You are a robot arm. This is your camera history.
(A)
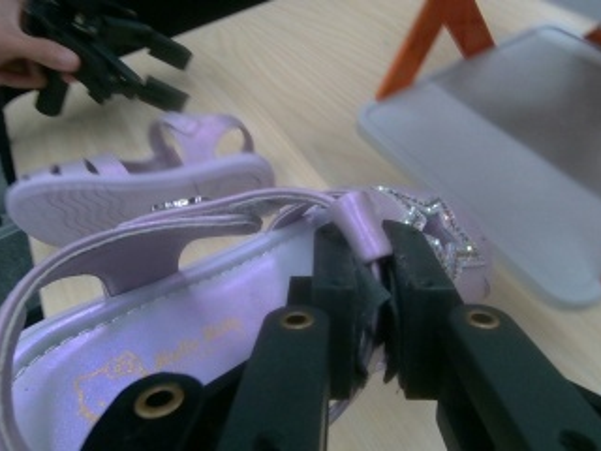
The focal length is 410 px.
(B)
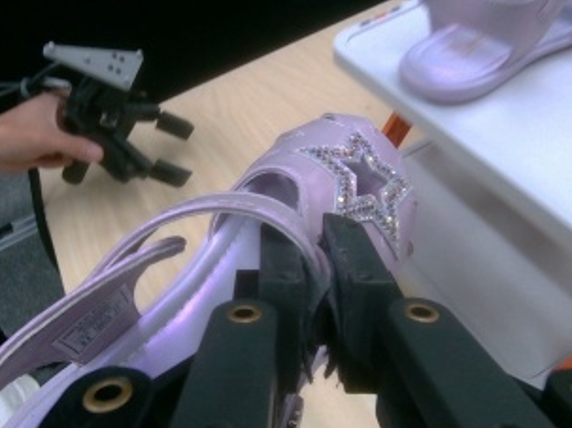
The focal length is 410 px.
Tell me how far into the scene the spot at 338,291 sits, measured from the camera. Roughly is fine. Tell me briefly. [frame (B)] Looks like 3 inches.
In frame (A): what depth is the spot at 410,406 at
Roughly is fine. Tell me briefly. Approximately 9 inches.
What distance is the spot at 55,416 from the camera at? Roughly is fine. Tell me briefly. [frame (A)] I'd say 4 inches.
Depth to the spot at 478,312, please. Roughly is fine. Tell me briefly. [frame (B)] Approximately 13 inches.
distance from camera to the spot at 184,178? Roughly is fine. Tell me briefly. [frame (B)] Its depth is about 17 inches.
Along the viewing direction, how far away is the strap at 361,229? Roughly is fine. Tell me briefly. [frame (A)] Roughly 4 inches.
